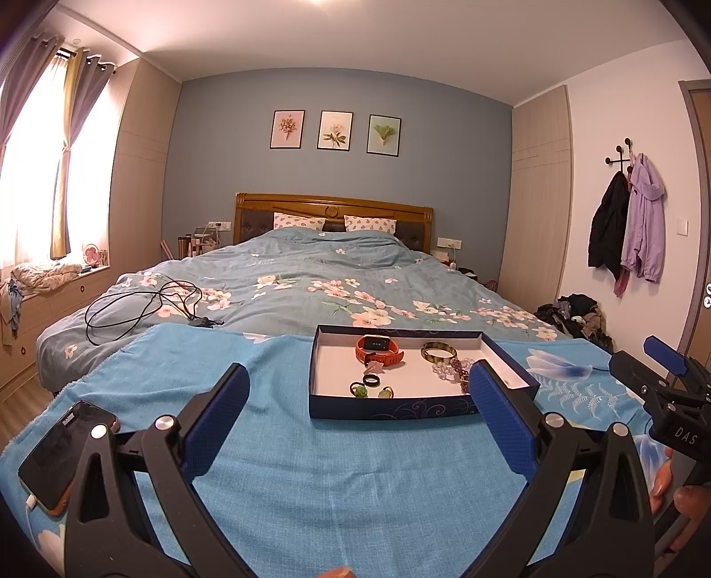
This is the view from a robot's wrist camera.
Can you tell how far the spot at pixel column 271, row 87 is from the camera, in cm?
206.4 cm.
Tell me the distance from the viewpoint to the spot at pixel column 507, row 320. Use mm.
889 mm.
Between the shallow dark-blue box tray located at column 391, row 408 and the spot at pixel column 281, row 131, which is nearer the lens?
The shallow dark-blue box tray located at column 391, row 408.
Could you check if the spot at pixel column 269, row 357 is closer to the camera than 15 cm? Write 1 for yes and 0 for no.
0
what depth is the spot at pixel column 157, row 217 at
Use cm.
221.2 cm.
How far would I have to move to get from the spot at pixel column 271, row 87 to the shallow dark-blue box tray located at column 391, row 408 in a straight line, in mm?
2886 mm.
